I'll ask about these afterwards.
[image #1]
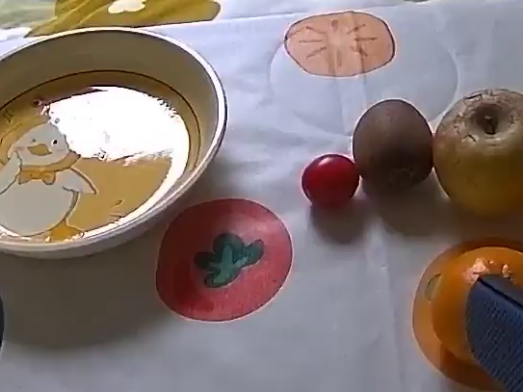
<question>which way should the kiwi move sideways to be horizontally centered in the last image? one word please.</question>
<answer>left</answer>
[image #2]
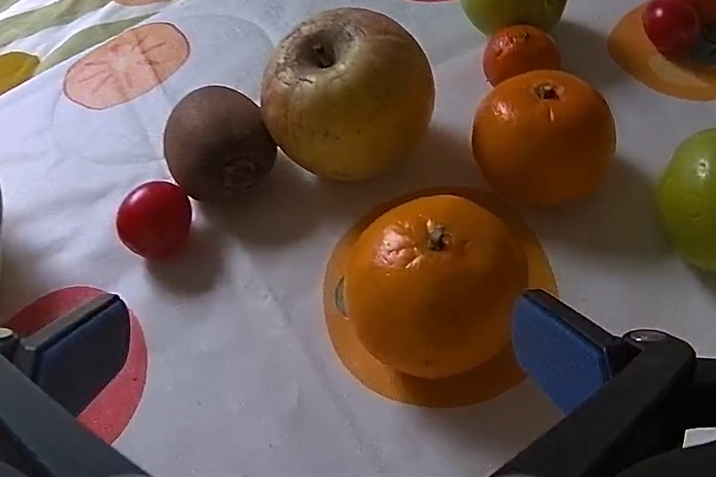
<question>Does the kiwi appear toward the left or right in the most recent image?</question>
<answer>left</answer>
